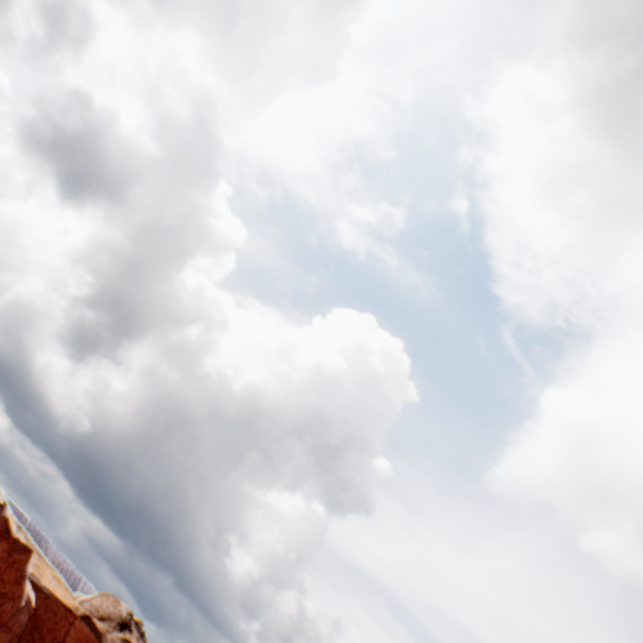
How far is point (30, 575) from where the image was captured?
34.9 meters

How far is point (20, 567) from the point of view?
23215 mm

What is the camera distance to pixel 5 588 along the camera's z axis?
75.9ft

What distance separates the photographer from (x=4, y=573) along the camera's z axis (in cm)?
2220

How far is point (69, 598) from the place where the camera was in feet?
132

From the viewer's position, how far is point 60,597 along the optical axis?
123 feet
